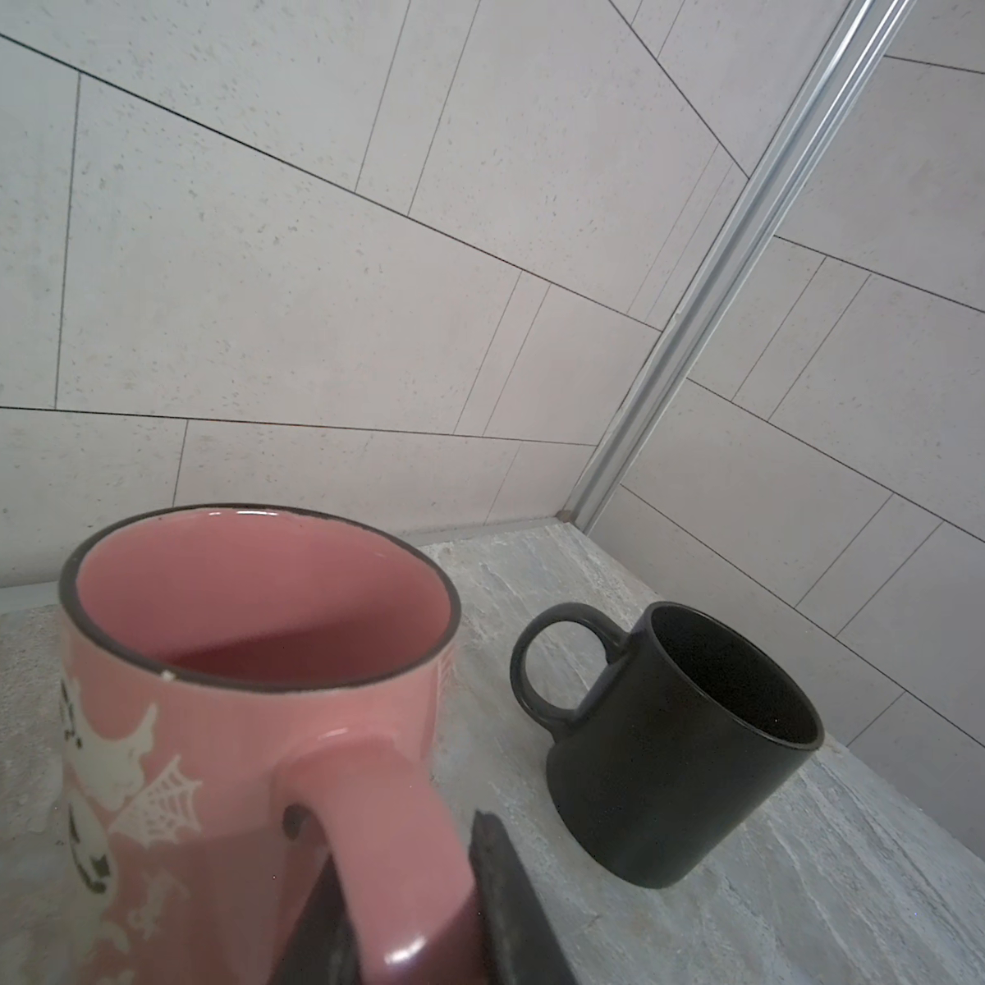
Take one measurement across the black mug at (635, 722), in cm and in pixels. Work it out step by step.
Actual size ≈ 11.8 cm
Endpoints: (553, 800), (732, 630)
Size in pixels = √((732 - 553)² + (800 - 630)²) = 247 px
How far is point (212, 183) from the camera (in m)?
0.238
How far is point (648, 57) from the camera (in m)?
0.347
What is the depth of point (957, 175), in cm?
42.6
